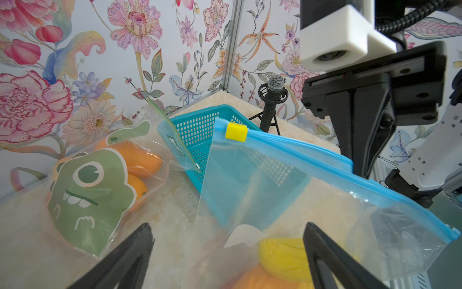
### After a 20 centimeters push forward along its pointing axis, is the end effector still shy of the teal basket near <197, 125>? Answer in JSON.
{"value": true}

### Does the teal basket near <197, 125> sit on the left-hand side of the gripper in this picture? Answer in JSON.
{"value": true}

